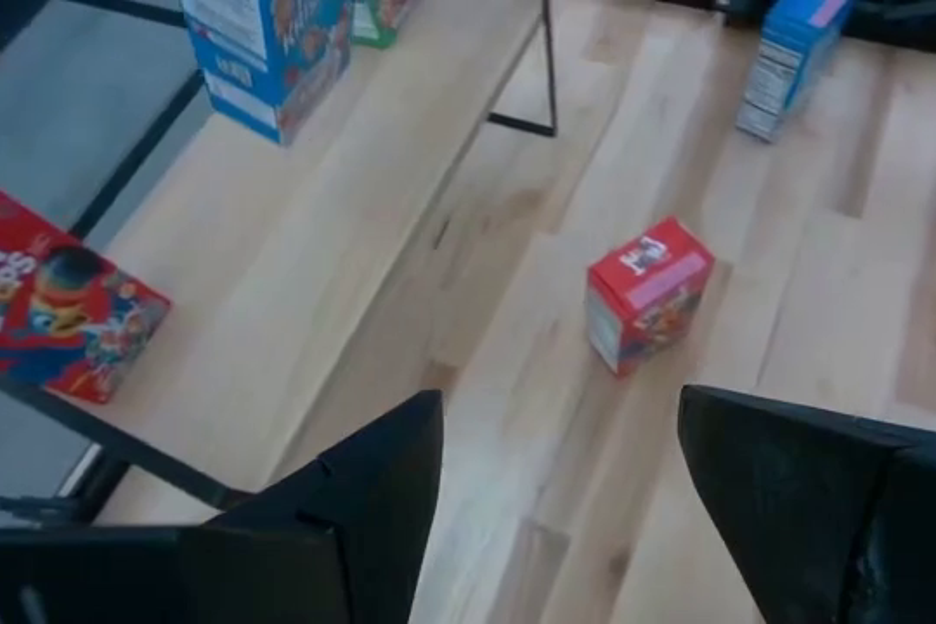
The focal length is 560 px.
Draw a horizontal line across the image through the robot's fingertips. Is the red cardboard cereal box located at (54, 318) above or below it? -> above
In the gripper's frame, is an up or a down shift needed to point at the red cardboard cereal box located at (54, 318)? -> down
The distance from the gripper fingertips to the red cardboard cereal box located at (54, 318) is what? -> 30.2 centimeters
